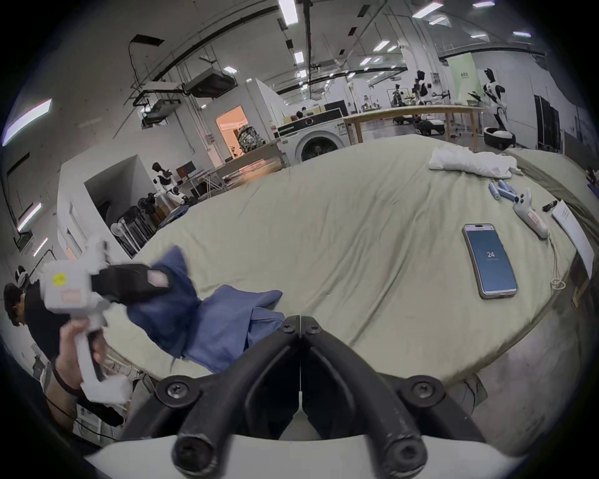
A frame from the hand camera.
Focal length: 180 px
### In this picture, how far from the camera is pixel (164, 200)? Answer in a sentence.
It's 418.4 cm away.

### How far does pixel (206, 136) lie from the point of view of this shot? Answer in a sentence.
It's 516.6 cm away.

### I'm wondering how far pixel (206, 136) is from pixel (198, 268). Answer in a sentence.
The distance is about 679.7 cm.

